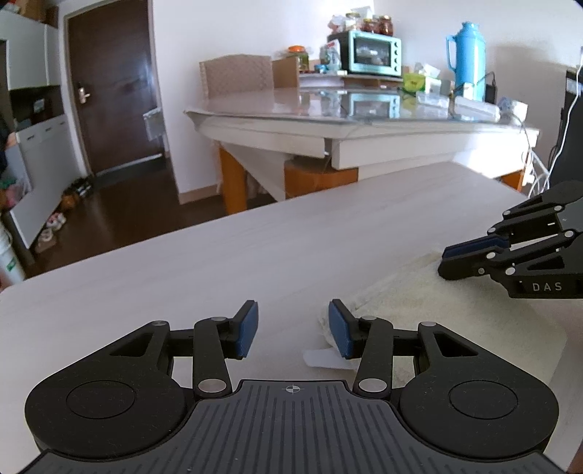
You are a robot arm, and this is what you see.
Q: How far is pixel column 125, row 102 from me, looking through this camera?
(A) 3964 mm
(B) 1459 mm
(C) 2405 mm
(D) 6533 mm
A: C
Q: depth from camera for the white table near column 255, row 248
(A) 262 mm
(B) 137 mm
(C) 37 mm
(D) 72 mm
A: A
Q: The white label near column 321, row 357 is less than 90 mm from camera, true?
(A) Yes
(B) No
A: B
Q: Check if the blue flask near column 465, row 55 is closer to camera than the oven near column 372, row 57.
(A) No
(B) Yes
A: B
Q: Compute the norm of the vector from the door near column 113, row 95 to the blue flask near column 465, row 55.
(A) 7387 mm
(B) 11059 mm
(C) 3296 mm
(D) 4934 mm
A: C
Q: In this photo, does pixel column 225, row 259 lie less than 100 mm from the point the shot was taken from?
(A) No
(B) Yes
A: A
Q: Which is at less depth: the cream towel near column 456, row 310 or the door near column 113, row 95?
(A) the door
(B) the cream towel
A: B
Q: What distance separates pixel column 360, row 219 from the camera?
(A) 299 mm
(B) 586 mm
(C) 153 mm
A: A
